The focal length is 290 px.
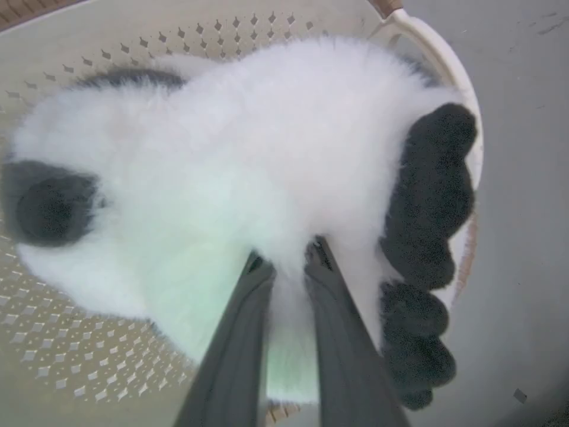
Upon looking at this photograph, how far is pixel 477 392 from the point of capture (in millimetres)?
332

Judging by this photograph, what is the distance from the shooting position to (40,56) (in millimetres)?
171

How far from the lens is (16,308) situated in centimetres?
17.3

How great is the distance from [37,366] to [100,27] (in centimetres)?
20.1

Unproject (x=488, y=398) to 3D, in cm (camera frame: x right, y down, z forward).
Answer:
(24.2, 22.1, 33.4)

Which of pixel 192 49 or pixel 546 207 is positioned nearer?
pixel 192 49

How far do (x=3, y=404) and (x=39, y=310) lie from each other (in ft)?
0.192

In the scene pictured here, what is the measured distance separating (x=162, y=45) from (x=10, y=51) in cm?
8.6

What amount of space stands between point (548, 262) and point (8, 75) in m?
0.539

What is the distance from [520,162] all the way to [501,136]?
1.57 inches

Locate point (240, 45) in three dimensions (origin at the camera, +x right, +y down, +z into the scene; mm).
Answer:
(-34, -131, 222)

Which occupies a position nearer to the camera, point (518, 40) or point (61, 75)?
point (61, 75)

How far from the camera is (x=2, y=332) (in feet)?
0.525

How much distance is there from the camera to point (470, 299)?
0.332 metres

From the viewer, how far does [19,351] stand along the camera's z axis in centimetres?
16.1

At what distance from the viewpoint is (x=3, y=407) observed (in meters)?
0.139

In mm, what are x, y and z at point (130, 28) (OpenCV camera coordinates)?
(-98, -116, 178)

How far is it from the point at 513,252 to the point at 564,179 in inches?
4.63

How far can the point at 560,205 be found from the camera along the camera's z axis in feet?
1.119

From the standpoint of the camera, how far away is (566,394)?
34.2cm
